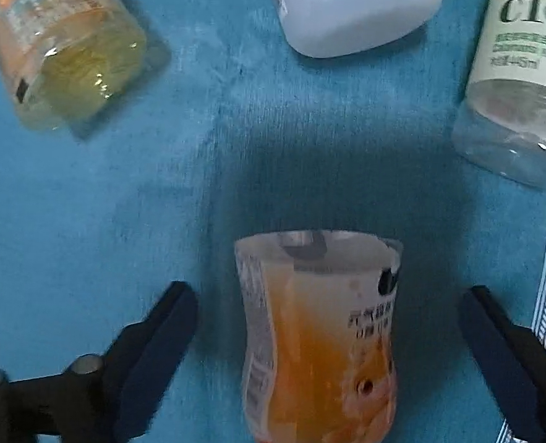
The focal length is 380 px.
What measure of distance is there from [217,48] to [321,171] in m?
0.070

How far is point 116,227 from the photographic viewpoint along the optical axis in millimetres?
165

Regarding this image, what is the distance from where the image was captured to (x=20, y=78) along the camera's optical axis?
0.335 feet

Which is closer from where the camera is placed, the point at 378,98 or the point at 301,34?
the point at 301,34

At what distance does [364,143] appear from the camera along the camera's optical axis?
15.6cm

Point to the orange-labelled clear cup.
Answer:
(317, 354)

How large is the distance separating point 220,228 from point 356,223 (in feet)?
0.191

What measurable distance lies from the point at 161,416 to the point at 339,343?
0.124 metres

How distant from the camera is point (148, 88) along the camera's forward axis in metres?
0.156

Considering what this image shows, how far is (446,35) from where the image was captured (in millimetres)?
148

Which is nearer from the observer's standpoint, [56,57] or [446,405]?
[56,57]

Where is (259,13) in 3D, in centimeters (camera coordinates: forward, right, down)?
(15.0, -0.8, -9.0)

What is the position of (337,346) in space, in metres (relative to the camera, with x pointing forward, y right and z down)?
(0.110, 0.019, 0.038)

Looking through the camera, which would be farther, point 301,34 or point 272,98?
point 272,98

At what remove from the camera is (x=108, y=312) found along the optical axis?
0.560ft

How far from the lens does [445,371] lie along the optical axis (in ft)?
0.559

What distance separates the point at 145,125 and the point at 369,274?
0.113 metres

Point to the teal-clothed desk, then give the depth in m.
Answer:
(210, 152), 0.159 m

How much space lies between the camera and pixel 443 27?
0.147m
